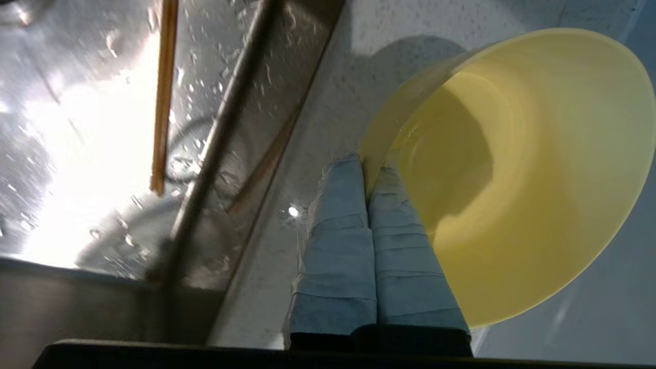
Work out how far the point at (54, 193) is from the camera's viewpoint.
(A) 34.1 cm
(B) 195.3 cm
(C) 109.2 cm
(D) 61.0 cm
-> A
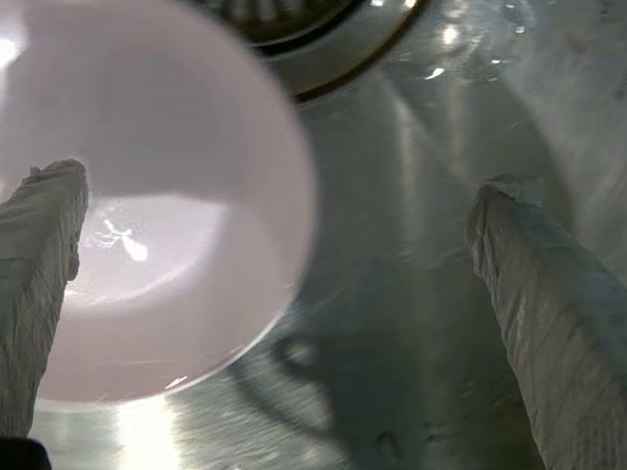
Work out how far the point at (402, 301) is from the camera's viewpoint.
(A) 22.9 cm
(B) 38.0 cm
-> A
